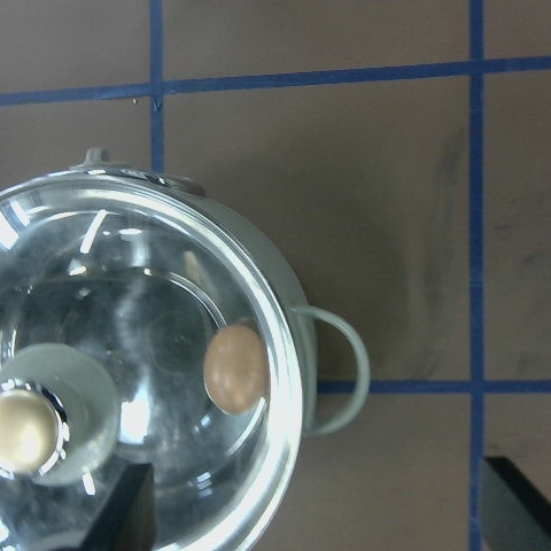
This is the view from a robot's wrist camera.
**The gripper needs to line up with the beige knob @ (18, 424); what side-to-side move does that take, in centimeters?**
11.7 cm left

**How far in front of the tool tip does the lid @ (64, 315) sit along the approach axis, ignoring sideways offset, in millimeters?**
212 mm

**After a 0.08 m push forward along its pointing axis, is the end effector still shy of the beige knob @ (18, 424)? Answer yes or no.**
No

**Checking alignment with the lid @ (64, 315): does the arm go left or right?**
Left

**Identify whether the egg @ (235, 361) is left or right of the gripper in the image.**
Left

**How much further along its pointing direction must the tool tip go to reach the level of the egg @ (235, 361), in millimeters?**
178 mm

